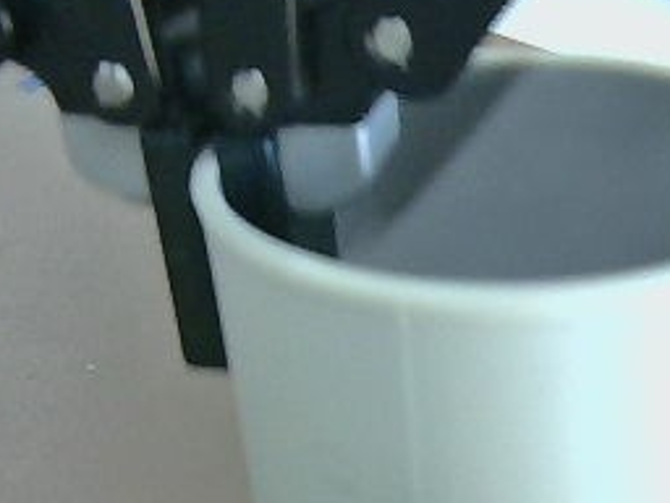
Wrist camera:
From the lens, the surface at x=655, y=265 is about 17.4 centimetres away.
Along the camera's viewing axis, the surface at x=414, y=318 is 12.9 centimetres out.
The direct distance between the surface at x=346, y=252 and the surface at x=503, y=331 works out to 6.1 centimetres.
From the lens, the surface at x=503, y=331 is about 12.8 centimetres away.
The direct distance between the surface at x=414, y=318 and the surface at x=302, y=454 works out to 2.9 centimetres.
